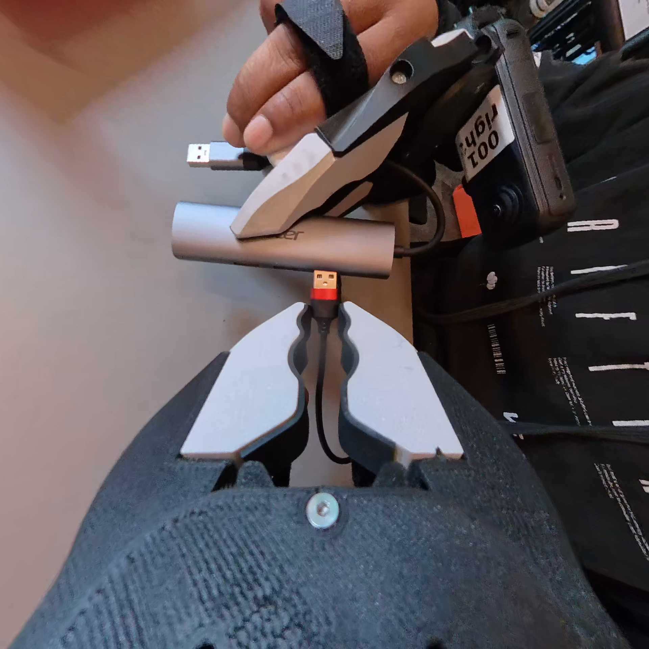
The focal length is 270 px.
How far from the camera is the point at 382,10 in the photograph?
4.35 inches

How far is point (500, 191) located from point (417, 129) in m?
0.058

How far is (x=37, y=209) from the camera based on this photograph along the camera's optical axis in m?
0.138

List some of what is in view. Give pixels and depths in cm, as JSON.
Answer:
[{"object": "red-collared usb plug", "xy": [325, 286], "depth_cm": 13.9}, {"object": "grey hub", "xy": [281, 245], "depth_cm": 13.5}]

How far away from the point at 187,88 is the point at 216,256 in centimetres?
14.5

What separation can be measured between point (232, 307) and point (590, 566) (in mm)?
329

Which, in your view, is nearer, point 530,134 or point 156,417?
point 156,417

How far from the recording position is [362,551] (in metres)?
0.045

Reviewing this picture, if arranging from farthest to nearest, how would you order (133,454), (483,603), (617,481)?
(617,481)
(133,454)
(483,603)

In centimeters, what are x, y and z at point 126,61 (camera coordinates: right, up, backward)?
(-12.3, 16.4, -17.0)

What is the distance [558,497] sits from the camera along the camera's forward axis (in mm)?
220

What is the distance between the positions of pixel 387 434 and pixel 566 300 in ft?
0.834

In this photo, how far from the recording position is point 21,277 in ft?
0.431

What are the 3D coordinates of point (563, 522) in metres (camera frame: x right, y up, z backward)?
(0.191, -0.158, -0.218)

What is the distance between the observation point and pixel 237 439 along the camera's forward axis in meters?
0.066

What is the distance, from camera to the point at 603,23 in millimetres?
401

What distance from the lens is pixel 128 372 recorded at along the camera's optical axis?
0.493ft

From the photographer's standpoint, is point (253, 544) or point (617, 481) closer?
point (253, 544)
